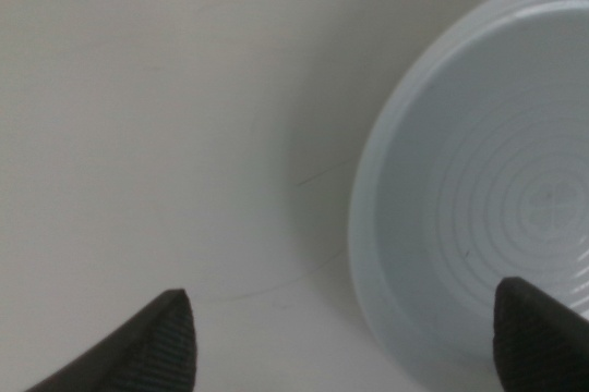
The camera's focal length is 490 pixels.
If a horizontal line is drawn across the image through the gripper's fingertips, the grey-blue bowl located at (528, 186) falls above it.
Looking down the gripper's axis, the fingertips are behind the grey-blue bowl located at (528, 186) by 87 millimeters.
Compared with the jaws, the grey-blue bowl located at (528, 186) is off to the right.
